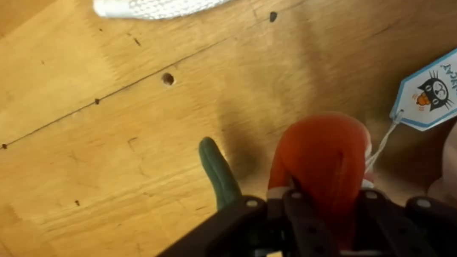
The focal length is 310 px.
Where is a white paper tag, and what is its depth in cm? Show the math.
Pixel: (441, 89)
Endpoints: (420, 69), (450, 118)
Apparent span = sqrt((450 - 420)^2 + (118 - 69)^2) = 57 px
Real span: about 3.5 cm
Distance from the camera = focal length * real span / apparent span = 310 * 3.5 / 57 = 19.0 cm
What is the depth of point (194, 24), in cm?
21.1
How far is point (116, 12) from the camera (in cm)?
21.4
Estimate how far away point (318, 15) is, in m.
0.19
